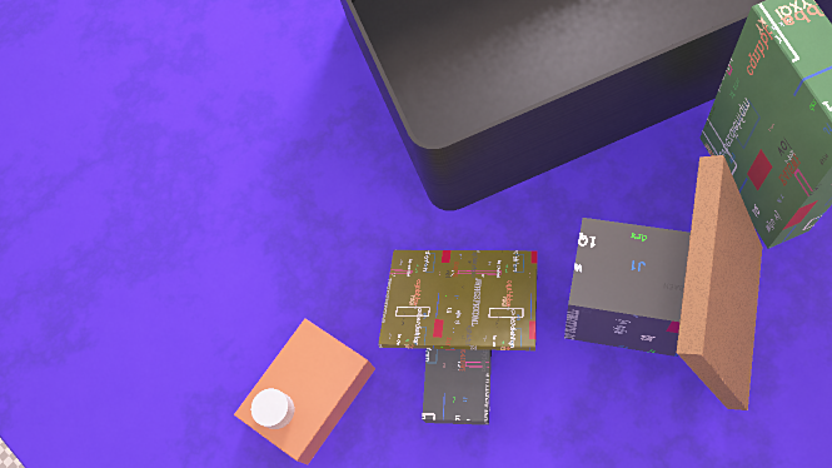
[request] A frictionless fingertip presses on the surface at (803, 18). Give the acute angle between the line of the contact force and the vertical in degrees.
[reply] 0
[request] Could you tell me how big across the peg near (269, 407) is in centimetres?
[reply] 2
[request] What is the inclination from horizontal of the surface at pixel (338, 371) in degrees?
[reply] 0
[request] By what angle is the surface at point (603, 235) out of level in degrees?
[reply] 0
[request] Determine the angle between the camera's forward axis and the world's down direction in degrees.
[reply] 25
